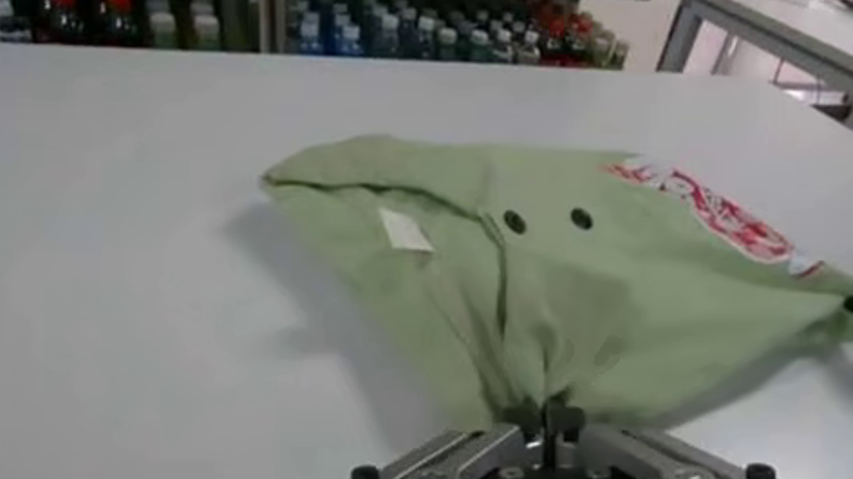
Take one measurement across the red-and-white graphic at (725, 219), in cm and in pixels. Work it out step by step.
Physical size ≈ 13.9 cm
Edge pixels: (628, 160), (810, 272)
Size in pixels = √((810 - 628)² + (272 - 160)²) = 214 px
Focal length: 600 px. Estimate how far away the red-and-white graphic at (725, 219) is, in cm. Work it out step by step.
Depth = focal length × physical size / size in pixels = 600 × 13.9 / 214 = 39.0 cm
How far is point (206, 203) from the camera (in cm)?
32.5
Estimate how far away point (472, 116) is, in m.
0.487
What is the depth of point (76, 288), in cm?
26.0
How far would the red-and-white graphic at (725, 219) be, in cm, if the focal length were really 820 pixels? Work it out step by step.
Depth = focal length × physical size / size in pixels = 820 × 13.9 / 214 = 53.3 cm
